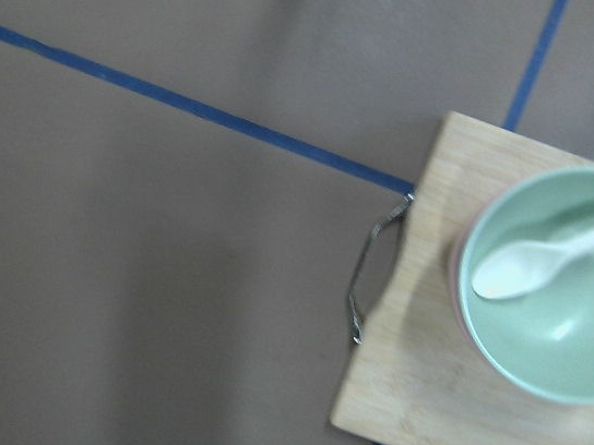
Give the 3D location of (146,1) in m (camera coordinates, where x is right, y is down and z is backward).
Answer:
(-0.108, -0.159, -0.364)

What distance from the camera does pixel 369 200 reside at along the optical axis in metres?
0.366

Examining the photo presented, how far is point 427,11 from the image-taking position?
368 millimetres

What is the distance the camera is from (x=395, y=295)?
354mm

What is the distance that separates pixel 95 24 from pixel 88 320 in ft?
0.699

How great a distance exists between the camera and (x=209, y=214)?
36.3cm

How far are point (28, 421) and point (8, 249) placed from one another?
126 millimetres

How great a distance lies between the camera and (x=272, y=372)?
0.363 m

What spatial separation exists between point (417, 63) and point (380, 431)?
264mm

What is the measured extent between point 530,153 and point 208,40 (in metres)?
0.240

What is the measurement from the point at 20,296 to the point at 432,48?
347 mm

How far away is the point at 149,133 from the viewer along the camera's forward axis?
1.190 feet

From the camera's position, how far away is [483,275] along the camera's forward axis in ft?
1.072

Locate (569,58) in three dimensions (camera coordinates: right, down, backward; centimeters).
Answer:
(19.6, -11.8, -36.9)

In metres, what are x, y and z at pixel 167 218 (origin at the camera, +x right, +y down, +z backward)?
(-0.093, -0.003, -0.363)

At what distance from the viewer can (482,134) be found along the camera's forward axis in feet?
1.159

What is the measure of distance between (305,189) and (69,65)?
191 millimetres

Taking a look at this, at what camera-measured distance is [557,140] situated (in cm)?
36.9
